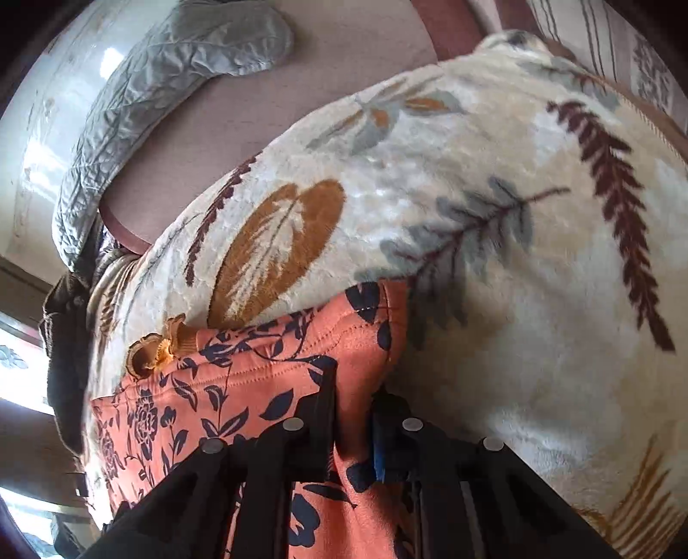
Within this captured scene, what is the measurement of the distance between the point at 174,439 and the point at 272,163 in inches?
11.36

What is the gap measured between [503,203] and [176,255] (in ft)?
1.153

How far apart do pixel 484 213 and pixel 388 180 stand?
0.071 m

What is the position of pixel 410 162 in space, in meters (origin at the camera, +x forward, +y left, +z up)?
(0.166, -0.043, 0.100)

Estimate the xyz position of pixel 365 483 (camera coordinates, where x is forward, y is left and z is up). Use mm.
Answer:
(84, -6, -69)

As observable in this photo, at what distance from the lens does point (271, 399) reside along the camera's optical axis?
0.134 metres

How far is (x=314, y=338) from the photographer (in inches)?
5.12

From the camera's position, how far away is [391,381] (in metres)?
0.124

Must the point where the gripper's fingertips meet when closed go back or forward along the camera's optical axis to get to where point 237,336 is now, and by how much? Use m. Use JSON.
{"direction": "forward", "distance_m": 0.035}

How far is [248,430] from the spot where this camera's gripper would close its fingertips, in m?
0.070

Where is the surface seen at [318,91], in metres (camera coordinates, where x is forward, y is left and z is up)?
(0.267, 0.040, 0.282)

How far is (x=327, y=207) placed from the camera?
0.191m

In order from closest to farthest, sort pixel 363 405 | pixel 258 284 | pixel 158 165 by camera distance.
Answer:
pixel 363 405, pixel 258 284, pixel 158 165

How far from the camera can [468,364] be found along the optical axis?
0.355ft

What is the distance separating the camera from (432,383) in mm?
115

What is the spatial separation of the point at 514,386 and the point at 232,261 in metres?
0.234

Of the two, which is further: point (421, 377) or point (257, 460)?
point (421, 377)

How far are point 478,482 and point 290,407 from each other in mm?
98

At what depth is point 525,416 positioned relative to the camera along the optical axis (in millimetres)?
83

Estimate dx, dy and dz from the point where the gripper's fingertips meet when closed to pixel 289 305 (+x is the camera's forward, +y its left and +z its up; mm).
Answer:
(49, 42, 35)

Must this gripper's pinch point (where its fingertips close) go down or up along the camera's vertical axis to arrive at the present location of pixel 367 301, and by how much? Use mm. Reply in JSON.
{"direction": "up", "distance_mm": 37}

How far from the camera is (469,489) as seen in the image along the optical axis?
62 millimetres

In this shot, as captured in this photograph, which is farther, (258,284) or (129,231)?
(129,231)

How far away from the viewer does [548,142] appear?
0.406ft

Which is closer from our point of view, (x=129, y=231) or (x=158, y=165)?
(x=158, y=165)

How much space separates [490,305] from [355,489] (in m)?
0.098

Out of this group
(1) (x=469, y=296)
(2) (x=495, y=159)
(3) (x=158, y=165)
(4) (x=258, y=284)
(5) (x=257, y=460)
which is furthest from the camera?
(3) (x=158, y=165)
